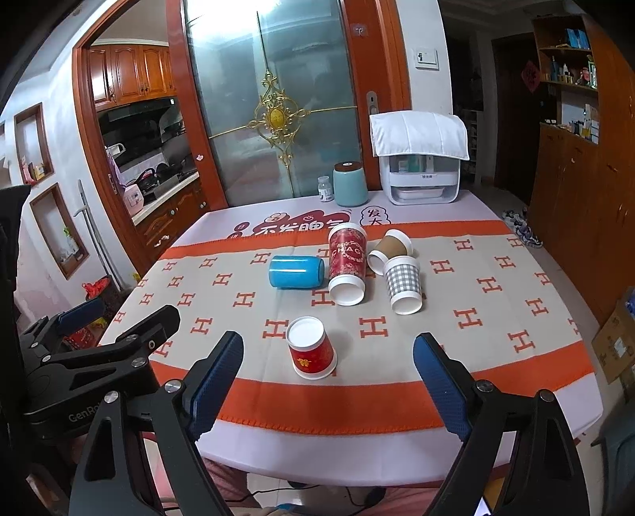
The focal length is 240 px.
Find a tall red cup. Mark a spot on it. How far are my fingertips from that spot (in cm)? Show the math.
Where the fingertips would meet: at (330, 340), depth ≈ 12.9 cm
Tall red cup: at (347, 239), depth ≈ 49.2 cm
Ahead = object depth - fingertip depth = 49.2 - 12.9 = 36.3 cm
Right of the fingertips ≈ 3.8 cm
Down from the fingertips ≈ -10.5 cm
Distance = √(ahead² + right² + down²) = √(36.3² + 3.8² + (-10.5)²) = 38.0 cm
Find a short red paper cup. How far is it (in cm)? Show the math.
Location: (314, 355)
Opposite edges: (290, 354), (329, 342)
Apparent span = √((329 - 290)² + (354 - 342)²) = 41 px
Actual span ≈ 5.7 cm
Depth = focal length · actual span / apparent span = 240 · 5.7 / 41 = 33.4 cm
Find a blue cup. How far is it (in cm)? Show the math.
Location: (287, 271)
Opposite edges: (268, 272), (324, 272)
Apparent span = 324 - 268 = 56 px
Actual span ≈ 11.2 cm
Depth = focal length · actual span / apparent span = 240 · 11.2 / 56 = 48.0 cm
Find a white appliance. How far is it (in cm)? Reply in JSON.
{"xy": [402, 137], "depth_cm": 60.0}
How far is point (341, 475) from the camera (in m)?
0.228
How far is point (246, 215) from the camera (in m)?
0.884
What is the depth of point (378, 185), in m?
0.885
